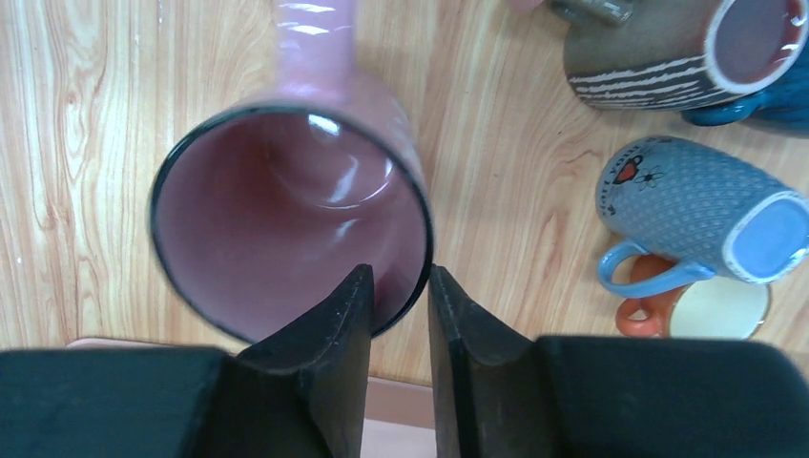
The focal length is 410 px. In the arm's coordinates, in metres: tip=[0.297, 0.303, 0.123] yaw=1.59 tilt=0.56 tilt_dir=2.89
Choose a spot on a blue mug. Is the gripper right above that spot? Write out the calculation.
Blue mug: at (774, 109)
Spot straight below the gripper: (384, 276)
Offset right in the image ≈ 0.210 m
Offset up in the image ≈ 0.052 m
Image right, in the arm's axes = (cos(yaw), sin(yaw)) = (cos(1.59), sin(1.59)) = (-0.019, 1.000)
Image up, in the arm's axes = (-sin(yaw), cos(yaw)) = (-1.000, -0.019)
Move = offset right · image right + offset up · image up = 0.210 · (-0.019, 1.000) + 0.052 · (-1.000, -0.019) = (-0.056, 0.209) m
New position = tip + move = (0.297, 0.303) + (-0.056, 0.209) = (0.241, 0.512) m
Length of the move = √((-0.056)² + 0.209²) = 0.216 m
Lined up (within 0.02 m)? 0.216 ≥ 0.02, so no
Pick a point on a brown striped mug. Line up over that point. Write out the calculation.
Brown striped mug: at (661, 54)
Spot straight below the gripper: (384, 276)
Offset right in the image ≈ 0.121 m
Offset up in the image ≈ 0.077 m
Image right, in the arm's axes = (cos(yaw), sin(yaw)) = (cos(1.59), sin(1.59)) = (-0.019, 1.000)
Image up, in the arm's axes = (-sin(yaw), cos(yaw)) = (-1.000, -0.019)
Move = offset right · image right + offset up · image up = 0.121 · (-0.019, 1.000) + 0.077 · (-1.000, -0.019) = (-0.079, 0.120) m
New position = tip + move = (0.297, 0.303) + (-0.079, 0.120) = (0.218, 0.423) m
Length of the move = √((-0.079)² + 0.120²) = 0.144 m
Lined up to begin with (within 0.02 m)? 0.144 ≥ 0.02, so no
